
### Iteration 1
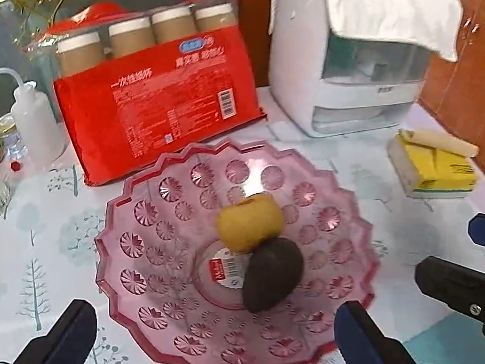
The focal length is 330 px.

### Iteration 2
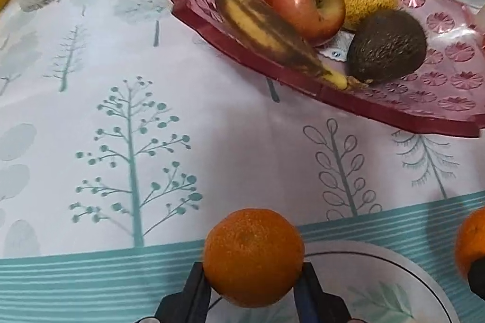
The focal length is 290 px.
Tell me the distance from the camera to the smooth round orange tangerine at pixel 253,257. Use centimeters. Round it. 10 cm
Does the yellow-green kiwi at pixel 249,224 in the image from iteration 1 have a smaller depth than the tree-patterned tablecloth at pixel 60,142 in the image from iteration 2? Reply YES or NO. NO
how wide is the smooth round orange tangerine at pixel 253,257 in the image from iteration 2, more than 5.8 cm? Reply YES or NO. NO
